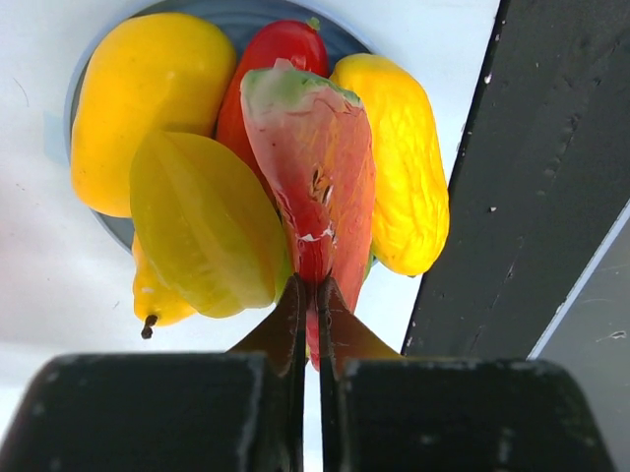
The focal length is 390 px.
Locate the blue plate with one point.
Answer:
(236, 14)

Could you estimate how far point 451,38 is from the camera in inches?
7.73

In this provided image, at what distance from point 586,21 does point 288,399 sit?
0.233 metres

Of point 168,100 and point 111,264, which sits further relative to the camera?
point 111,264

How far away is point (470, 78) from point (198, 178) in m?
0.157

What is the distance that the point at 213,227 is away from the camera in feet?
0.494

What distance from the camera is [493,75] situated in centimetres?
20.7

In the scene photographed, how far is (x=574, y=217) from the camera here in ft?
0.864

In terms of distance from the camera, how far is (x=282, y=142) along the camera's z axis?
99mm

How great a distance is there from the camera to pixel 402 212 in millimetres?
182

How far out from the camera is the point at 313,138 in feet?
0.342

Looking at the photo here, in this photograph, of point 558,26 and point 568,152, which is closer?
point 558,26

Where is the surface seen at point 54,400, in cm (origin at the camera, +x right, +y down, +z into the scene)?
(-2.2, 1.4, 3.2)

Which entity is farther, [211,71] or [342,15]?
[342,15]

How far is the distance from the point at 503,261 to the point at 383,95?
18.9cm

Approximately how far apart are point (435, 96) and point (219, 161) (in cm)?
13.2

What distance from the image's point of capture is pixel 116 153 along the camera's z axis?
17.6 cm

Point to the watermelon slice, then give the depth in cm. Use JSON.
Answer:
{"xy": [315, 167], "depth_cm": 10.9}

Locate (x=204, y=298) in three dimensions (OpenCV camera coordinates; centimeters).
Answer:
(-4.9, 2.6, 16.6)
